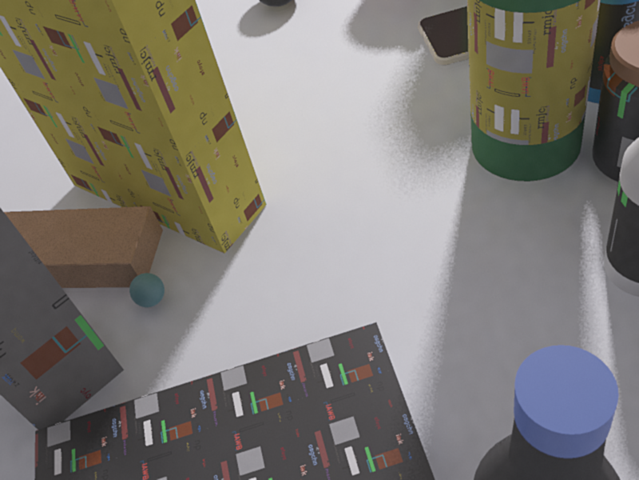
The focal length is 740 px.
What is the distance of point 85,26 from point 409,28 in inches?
14.90

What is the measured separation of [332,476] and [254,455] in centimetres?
5.1

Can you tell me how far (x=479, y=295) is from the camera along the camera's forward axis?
0.52m

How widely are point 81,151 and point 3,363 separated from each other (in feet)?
0.69

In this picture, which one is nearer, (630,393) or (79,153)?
(630,393)

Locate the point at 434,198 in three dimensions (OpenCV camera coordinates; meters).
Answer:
(0.092, -0.033, 0.590)

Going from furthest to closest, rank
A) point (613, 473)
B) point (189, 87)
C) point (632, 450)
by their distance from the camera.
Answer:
point (189, 87) > point (632, 450) > point (613, 473)

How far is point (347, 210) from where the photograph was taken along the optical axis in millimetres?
598

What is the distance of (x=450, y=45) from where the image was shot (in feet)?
2.29

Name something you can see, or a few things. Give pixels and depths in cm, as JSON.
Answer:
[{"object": "box", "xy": [92, 243], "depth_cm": 58.2}, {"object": "ball", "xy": [147, 290], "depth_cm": 55.3}]

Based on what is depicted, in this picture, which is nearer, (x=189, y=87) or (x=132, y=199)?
(x=189, y=87)

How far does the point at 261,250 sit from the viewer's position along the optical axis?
1.930ft

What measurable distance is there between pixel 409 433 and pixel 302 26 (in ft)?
1.58

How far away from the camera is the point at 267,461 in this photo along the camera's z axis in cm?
44.8

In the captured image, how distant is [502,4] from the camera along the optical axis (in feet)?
1.54

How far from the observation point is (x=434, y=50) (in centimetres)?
69.6

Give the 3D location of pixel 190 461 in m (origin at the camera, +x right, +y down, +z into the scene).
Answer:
(-0.080, 0.137, 0.458)

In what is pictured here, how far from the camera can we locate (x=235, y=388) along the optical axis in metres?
0.48
